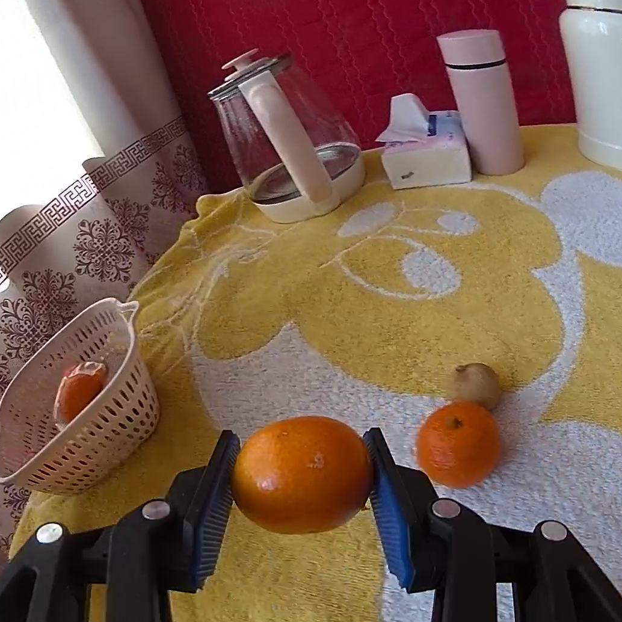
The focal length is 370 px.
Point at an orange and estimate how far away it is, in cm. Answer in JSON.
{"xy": [302, 473], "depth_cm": 9.0}
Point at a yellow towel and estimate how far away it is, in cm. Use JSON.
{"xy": [589, 337], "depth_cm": 17.0}
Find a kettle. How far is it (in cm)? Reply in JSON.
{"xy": [295, 152], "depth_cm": 30.7}
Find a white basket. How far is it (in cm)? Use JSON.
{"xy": [74, 456], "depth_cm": 20.6}
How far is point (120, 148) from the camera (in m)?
0.642
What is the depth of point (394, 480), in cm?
8.7
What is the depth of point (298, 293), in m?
0.306
